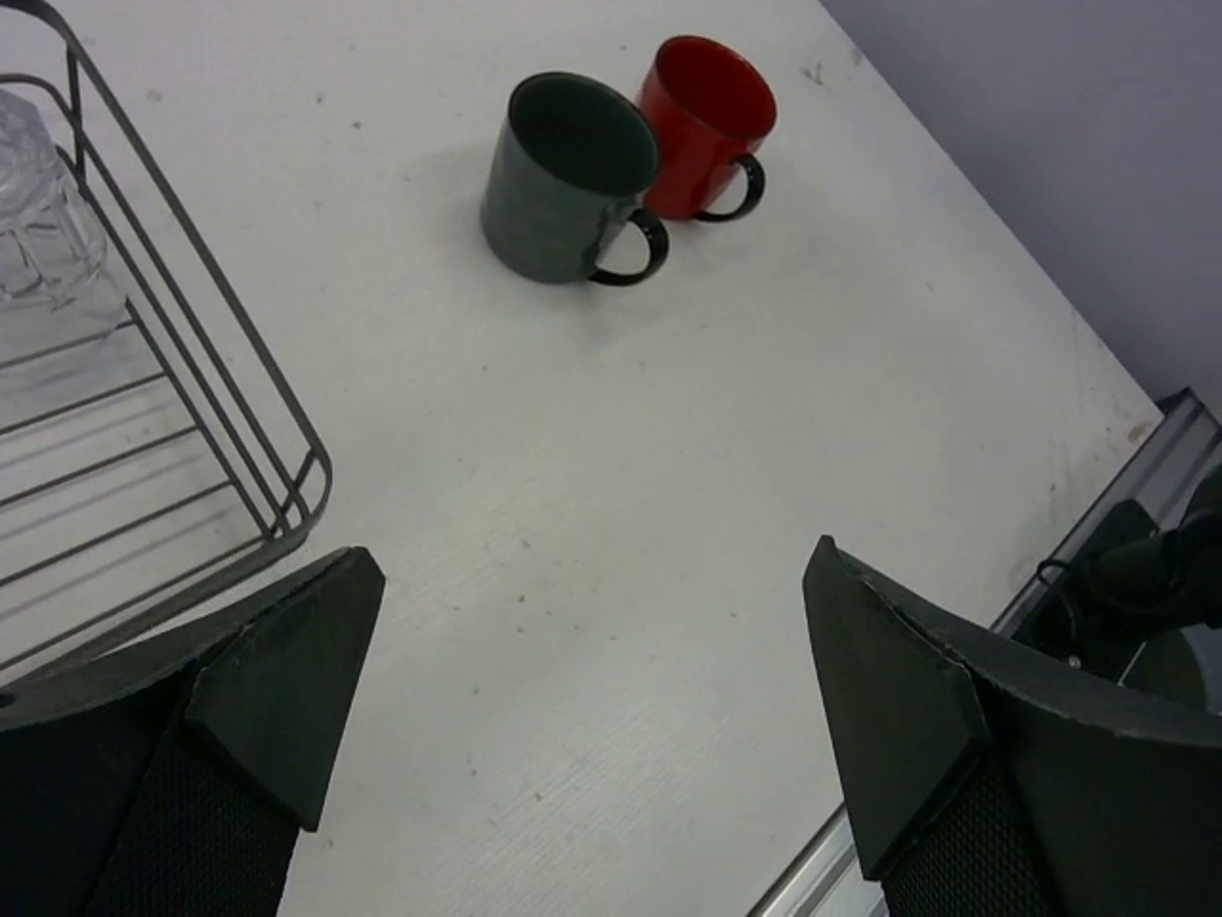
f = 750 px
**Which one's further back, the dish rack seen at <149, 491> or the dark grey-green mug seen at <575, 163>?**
dark grey-green mug

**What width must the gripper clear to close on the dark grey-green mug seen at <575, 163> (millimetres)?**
92

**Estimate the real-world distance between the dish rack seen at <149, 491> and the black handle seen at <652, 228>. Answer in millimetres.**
281

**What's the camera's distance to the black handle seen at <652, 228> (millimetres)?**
410

